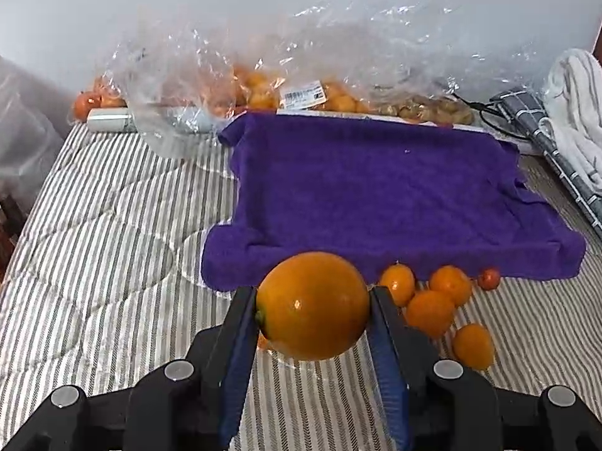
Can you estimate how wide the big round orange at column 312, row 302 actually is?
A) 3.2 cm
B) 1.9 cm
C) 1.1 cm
A
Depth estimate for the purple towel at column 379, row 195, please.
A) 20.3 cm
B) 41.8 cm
B
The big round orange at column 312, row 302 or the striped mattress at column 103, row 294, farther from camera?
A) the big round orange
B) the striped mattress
B
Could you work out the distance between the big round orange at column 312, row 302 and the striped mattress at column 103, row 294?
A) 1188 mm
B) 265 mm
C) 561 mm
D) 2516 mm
B
